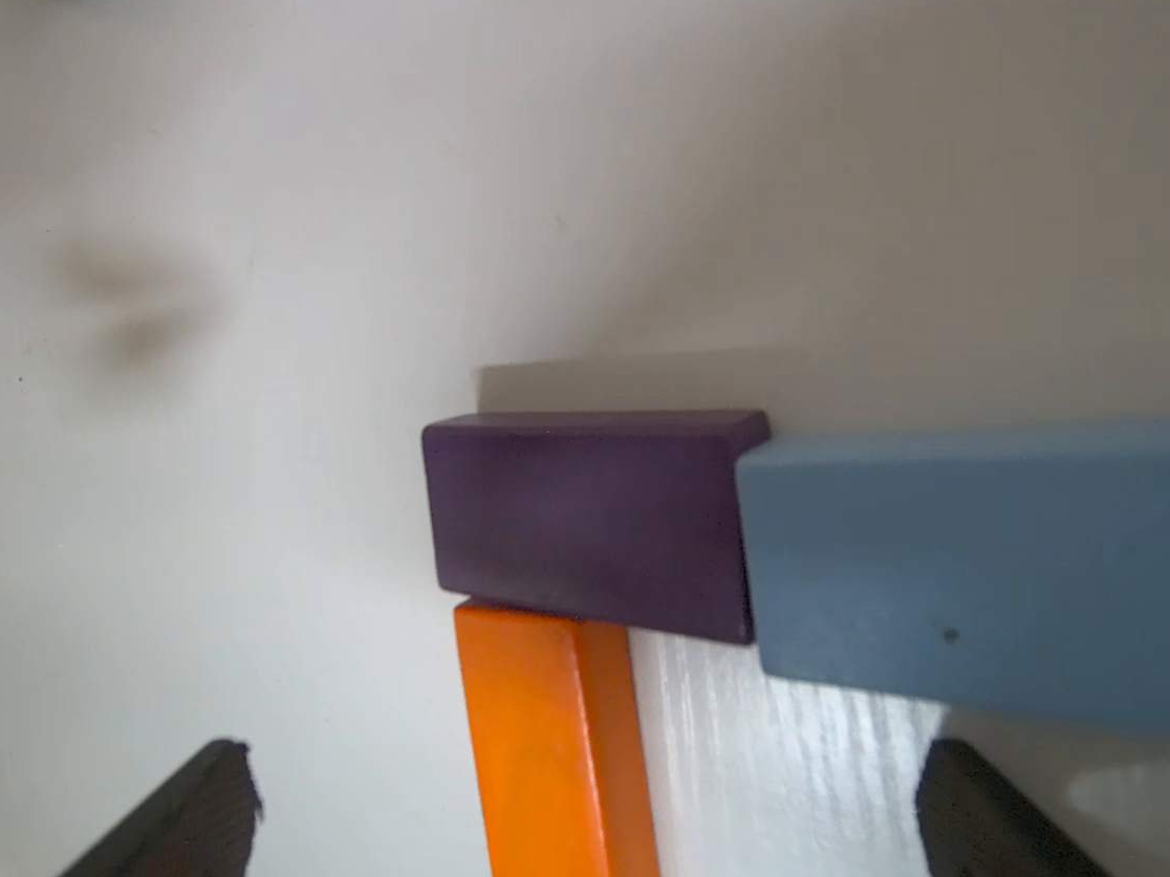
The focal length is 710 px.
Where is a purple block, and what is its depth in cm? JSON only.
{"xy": [589, 523], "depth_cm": 11.2}
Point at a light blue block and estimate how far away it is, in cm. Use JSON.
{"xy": [1071, 578], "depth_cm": 7.7}
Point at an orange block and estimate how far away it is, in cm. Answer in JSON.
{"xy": [563, 807], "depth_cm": 12.4}
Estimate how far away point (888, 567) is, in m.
0.09
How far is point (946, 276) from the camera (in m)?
0.09
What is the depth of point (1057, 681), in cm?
7.9
